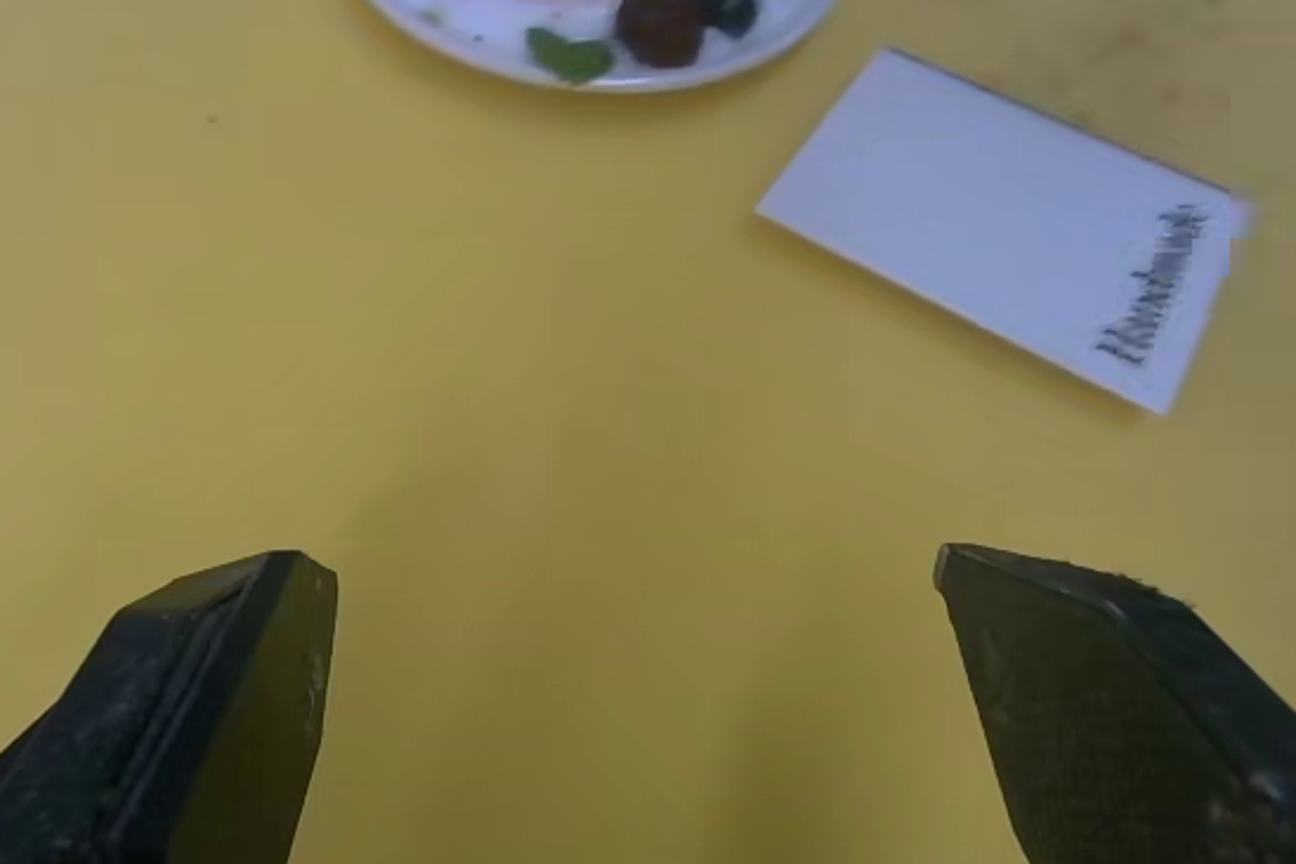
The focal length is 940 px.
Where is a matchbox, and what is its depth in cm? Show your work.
Position in the image: (999, 218)
Edges: (824, 120), (1208, 312)
Size in the image = √((1208 − 824)² + (312 − 120)²) = 429 px
True size ≈ 8.9 cm
Distance from the camera = focal length × true size / size in the image = 940 × 8.9 / 429 = 19.5 cm
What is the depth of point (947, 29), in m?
0.232
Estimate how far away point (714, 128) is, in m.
0.210
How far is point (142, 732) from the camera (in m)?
0.063
